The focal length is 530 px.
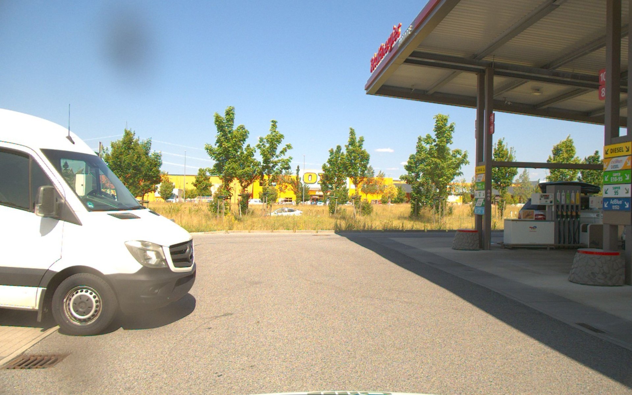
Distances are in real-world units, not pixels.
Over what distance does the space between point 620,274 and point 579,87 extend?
8744mm

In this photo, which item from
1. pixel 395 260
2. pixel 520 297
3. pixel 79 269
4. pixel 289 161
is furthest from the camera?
pixel 289 161

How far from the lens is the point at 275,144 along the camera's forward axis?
33960 mm

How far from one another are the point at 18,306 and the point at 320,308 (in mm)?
3853

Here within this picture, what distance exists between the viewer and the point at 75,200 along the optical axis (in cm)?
613

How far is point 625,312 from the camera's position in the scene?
755 cm

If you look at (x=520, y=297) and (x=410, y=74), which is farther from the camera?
(x=410, y=74)

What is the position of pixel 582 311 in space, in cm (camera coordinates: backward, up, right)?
(-761, -159, 374)

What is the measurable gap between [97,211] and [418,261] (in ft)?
29.7

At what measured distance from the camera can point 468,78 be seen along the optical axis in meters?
20.0

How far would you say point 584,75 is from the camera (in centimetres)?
1726

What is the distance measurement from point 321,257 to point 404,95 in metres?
10.5

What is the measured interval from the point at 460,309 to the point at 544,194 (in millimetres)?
11068

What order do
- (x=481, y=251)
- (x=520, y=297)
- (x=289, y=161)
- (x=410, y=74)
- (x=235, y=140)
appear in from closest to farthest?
(x=520, y=297) < (x=481, y=251) < (x=410, y=74) < (x=235, y=140) < (x=289, y=161)

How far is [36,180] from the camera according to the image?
20.5 ft

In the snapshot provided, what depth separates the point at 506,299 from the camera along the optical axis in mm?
8377

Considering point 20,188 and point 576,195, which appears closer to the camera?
point 20,188

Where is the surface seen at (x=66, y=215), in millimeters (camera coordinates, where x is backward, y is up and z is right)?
(-6132, -235, -2938)

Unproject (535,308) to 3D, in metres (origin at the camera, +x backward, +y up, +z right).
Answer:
(-7.69, -1.57, 3.10)

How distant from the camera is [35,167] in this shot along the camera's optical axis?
621 centimetres

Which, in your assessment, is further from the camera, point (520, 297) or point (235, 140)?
point (235, 140)

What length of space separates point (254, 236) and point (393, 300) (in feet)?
51.4

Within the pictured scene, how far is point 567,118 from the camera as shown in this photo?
2303 centimetres
